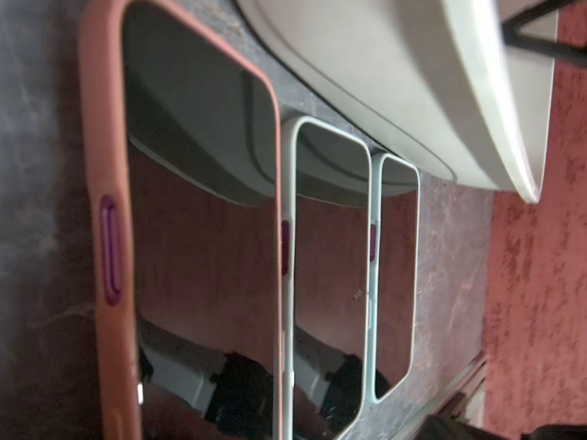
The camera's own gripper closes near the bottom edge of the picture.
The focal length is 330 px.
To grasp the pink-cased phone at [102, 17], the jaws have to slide left.
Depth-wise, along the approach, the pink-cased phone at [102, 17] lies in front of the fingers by 2 cm.
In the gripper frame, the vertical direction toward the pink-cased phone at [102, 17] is up.
